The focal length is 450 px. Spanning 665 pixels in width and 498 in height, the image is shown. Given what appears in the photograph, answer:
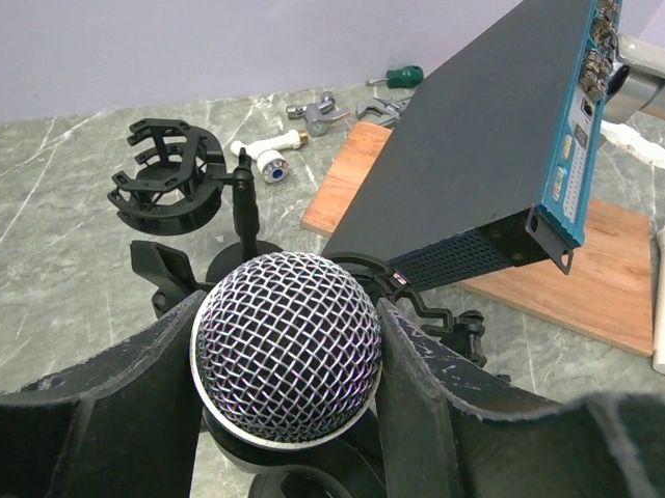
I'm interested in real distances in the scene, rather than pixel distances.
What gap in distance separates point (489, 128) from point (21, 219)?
0.552 meters

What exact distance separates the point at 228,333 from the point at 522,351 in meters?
0.487

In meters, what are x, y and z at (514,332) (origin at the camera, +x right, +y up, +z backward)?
(0.214, -0.098, -0.534)

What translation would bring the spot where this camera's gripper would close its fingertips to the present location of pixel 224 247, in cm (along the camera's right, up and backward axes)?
(-12.2, 2.0, -40.4)

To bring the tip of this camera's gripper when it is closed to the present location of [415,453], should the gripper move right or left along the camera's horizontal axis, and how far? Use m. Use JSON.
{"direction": "right", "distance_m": 0.028}

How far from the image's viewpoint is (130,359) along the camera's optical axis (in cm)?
8.8

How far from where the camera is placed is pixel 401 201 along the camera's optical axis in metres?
0.436

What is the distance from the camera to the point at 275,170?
600 mm

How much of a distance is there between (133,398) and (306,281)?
0.053m

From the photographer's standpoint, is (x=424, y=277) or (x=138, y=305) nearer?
(x=424, y=277)

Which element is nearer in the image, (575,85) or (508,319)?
(575,85)

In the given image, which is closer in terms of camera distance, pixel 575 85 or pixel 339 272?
pixel 339 272

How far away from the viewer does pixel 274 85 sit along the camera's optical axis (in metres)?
0.721

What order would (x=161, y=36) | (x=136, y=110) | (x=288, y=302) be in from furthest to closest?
1. (x=136, y=110)
2. (x=161, y=36)
3. (x=288, y=302)

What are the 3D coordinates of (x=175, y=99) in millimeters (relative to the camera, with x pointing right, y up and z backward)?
(-245, 233, -687)

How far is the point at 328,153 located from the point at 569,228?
1.431 ft

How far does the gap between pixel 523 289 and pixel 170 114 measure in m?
0.556

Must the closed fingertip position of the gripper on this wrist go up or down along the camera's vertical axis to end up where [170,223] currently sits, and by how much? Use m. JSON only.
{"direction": "up", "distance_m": 0.039}

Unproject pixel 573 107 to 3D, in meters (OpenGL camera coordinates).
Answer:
(0.177, 0.105, -0.337)

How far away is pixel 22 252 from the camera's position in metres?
0.518

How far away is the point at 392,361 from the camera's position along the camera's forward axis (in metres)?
0.108

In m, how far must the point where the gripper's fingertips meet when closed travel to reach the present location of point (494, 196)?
0.209

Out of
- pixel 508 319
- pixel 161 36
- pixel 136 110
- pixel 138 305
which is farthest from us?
pixel 136 110

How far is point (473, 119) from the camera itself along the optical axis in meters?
0.438

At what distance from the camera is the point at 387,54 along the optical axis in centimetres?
73.5

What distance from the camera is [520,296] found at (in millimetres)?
547

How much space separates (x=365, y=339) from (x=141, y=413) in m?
0.057
